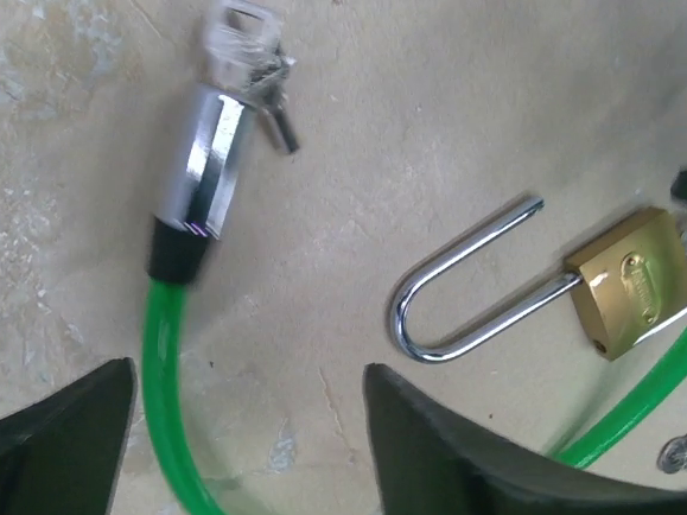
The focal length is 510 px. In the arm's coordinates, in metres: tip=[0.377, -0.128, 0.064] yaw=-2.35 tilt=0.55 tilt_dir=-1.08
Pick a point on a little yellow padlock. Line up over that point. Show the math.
Little yellow padlock: pixel (624, 278)
Where the gripper would land: (228, 310)
Error right in the picture ≈ 0.168 m
Error up in the picture ≈ 0.009 m
Picture right, in the arm's axes = (cos(yaw), sin(yaw)) = (cos(-2.35), sin(-2.35)) = (-0.703, -0.711)
Picture up, in the arm's axes = (-sin(yaw), cos(yaw)) = (0.711, -0.703)
Move = error right * picture right + error up * picture up = 0.168 * (-0.703, -0.711) + 0.009 * (0.711, -0.703) = (-0.112, -0.126) m
New position = tip + move = (0.377, -0.128) + (-0.112, -0.126) = (0.265, -0.254) m
Distance to move = sqrt((-0.112)^2 + (-0.126)^2) = 0.169 m
Lined up already (within 0.02 m)? 0.169 >= 0.02, so no
